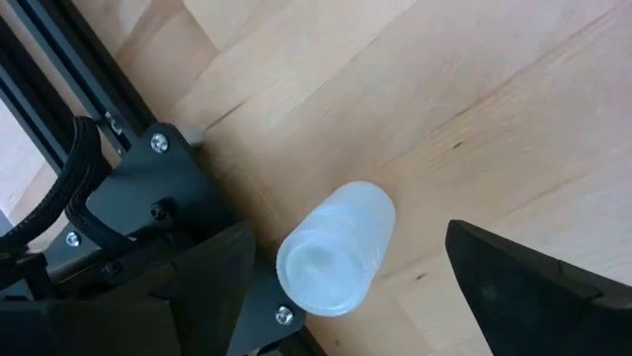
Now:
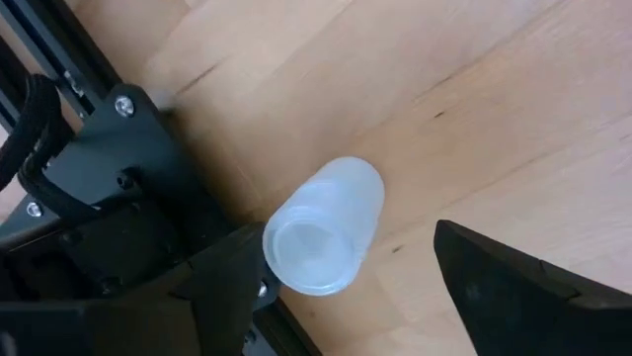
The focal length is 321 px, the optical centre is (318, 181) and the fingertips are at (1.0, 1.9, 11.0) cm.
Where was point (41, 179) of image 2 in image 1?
[86, 214]
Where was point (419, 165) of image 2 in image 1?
[438, 194]
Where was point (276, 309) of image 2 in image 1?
[303, 338]
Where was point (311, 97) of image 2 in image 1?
[332, 130]
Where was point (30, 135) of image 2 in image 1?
[76, 174]
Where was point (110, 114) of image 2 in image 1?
[145, 150]
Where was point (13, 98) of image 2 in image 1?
[62, 141]
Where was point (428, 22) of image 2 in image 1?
[444, 58]
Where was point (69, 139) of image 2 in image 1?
[107, 175]
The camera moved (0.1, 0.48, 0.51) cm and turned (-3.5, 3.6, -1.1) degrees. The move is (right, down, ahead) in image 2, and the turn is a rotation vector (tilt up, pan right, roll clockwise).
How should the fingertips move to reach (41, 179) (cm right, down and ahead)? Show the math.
In image 1: (86, 214)
Lens distortion: small
Without the rotation = (86, 214) rotated by (3.5, -3.6, 1.1) degrees = (54, 191)
Shift in x = 54 − 41 = 13 px
Pixels from centre = 54 − 318 = -264 px
Depth = (focal length × move right − pixels from centre × move ahead) ÷ shift = (321 × 0.1 − (-264) × 0.51) ÷ 13 = (32.1 − (-134.64)) ÷ 13 = 166.74 ÷ 13 = 12.8 cm
Right of the camera ≈ -11.2 cm
Down from the camera ≈ -0.1 cm
Offset = (right, down, depth) − fingertips = (-11.2, -0.1, 12.8) − (1.0, 1.9, 11.0) = (-12.2, -2.0, 1.8) cm
Between the fingers? no
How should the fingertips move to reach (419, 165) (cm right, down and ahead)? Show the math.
In image 1: (438, 194)
Lens distortion: small
Without the rotation = (438, 194) rotated by (3.5, -3.6, 1.1) degrees = (415, 176)
Shift in y = 176 − 165 = 11 px
Pixels from centre = 176 − 181 = -5 px
Depth = (focal length × move down − pixels from centre × move ahead) ÷ shift = (321 × 0.48 − (-5) × 0.51) ÷ 11 = (154.08 − (-2.55)) ÷ 11 = 156.63 ÷ 11 = 14.2 cm
Right of the camera = (x − centre x) × depth ÷ focal length = (419 − 318) × 14.2 ÷ 321 = 4.5 cm
Down from the camera = (y − centre y) × depth ÷ focal length = (165 − 181) × 14.2 ÷ 321 = -0.7 cm
Offset = (right, down, depth) − fingertips = (4.5, -0.7, 14.2) − (1.0, 1.9, 11.0) = (3.5, -2.6, 3.2) cm
Between the fingers? no
